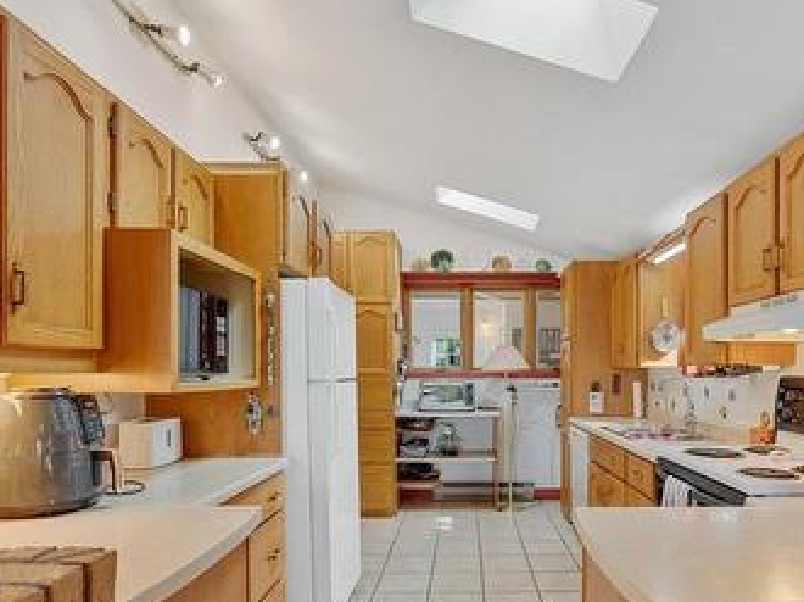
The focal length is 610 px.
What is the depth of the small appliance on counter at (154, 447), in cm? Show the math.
Edges: (118, 444), (182, 444)
Physical span: about 24.5 cm
Apparent span = 182 - 118 = 64 px
Distance = focal length * physical span / apparent span = 610 * 24.5 / 64 = 233.5 cm
